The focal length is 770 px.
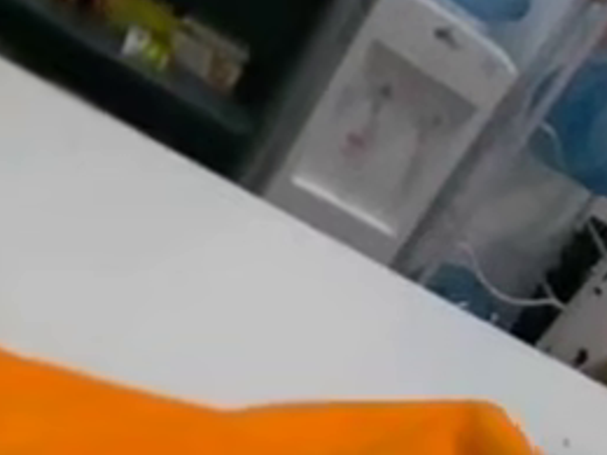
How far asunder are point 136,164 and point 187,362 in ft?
0.595

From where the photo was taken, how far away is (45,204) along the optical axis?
45.2 centimetres

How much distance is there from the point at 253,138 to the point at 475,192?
53.9 centimetres

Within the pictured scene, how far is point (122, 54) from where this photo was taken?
1588mm

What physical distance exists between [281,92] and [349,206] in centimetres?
34.3

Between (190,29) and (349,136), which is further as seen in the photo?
(190,29)

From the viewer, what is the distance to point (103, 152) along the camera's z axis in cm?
52.9

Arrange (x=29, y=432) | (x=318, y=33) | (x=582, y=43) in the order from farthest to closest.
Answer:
(x=318, y=33) > (x=582, y=43) > (x=29, y=432)

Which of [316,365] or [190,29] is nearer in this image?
[316,365]

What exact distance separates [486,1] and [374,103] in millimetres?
291

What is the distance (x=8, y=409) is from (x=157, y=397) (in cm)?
5.6

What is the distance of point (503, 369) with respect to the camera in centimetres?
56.4

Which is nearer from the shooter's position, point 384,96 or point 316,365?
point 316,365

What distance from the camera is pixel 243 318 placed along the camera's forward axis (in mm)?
453

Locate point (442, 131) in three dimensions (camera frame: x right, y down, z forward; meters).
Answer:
(0.273, -0.187, 1.511)

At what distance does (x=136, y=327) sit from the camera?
15.80 inches

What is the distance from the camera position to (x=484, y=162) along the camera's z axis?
1846mm

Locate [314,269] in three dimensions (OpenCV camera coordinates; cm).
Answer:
(0.9, 2.9, 54.2)

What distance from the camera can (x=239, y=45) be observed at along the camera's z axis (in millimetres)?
1781

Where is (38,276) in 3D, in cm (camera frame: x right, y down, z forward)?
(-12.1, 2.5, 39.9)

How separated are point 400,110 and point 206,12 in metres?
0.534

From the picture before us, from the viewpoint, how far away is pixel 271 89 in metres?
1.812

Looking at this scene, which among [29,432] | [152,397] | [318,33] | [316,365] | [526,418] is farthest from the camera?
[318,33]
